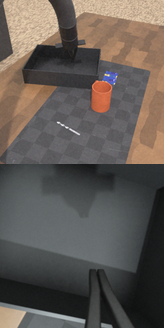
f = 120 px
I'd like to know the distance between the point at x=24, y=322 and the bin at x=72, y=233.
A: 10.8 centimetres
B: 35.6 centimetres
C: 23.9 centimetres
D: 16.1 centimetres
-> D: 16.1 centimetres
The bin at x=72, y=233: more than 50 centimetres from the lens or not?
A: Yes
B: No
-> B: No
Along the viewing direction, how far away is the point at x=24, y=322?
A: 18.5 centimetres
B: 12.0 centimetres
-> A: 18.5 centimetres
dist the point at x=125, y=239 to the point at x=15, y=268?
A: 18.3 centimetres
B: 3.0 centimetres
C: 5.5 centimetres
D: 10.0 centimetres
-> A: 18.3 centimetres
